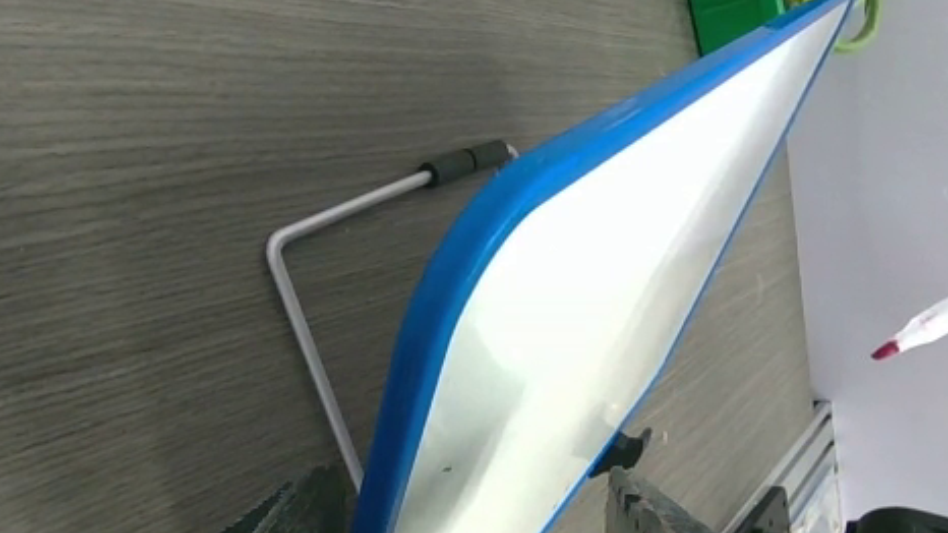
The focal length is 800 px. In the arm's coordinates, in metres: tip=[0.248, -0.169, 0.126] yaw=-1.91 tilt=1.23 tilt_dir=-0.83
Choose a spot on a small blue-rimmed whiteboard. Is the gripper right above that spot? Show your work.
Small blue-rimmed whiteboard: pixel (558, 293)
Spot straight below the gripper: (458, 482)
Error right in the picture ≈ -0.003 m
Error up in the picture ≈ 0.032 m
Picture right, in the arm's axes = (cos(yaw), sin(yaw)) = (cos(-1.91), sin(-1.91)) = (-0.333, -0.943)
Picture up, in the arm's axes = (-sin(yaw), cos(yaw)) = (0.943, -0.333)
Move = error right * picture right + error up * picture up = -0.003 * (-0.333, -0.943) + 0.032 * (0.943, -0.333) = (0.031, -0.008) m
Goal = tip + move = (0.248, -0.169) + (0.031, -0.008) = (0.279, -0.177) m
Length of the move = sqrt(0.031^2 + (-0.008)^2) = 0.032 m
Lined up (within 0.02 m)? 0.032 >= 0.02, so no
